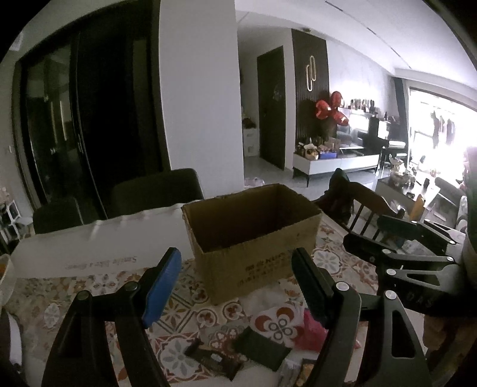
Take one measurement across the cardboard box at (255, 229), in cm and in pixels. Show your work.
Real size ≈ 19.8 cm
Edge pixels: (245, 190), (270, 281)
Size in the image = √((270 − 245)² + (281 − 190)²) = 94 px
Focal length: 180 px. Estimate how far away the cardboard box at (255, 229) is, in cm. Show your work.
Distance = focal length × real size / size in the image = 180 × 19.8 / 94 = 37.9 cm
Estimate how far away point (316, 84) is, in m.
2.056
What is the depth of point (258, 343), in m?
0.234
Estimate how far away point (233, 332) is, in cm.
26.0
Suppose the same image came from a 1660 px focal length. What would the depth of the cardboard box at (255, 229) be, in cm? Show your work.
Distance = focal length × real size / size in the image = 1660 × 19.8 / 94 = 349.7 cm
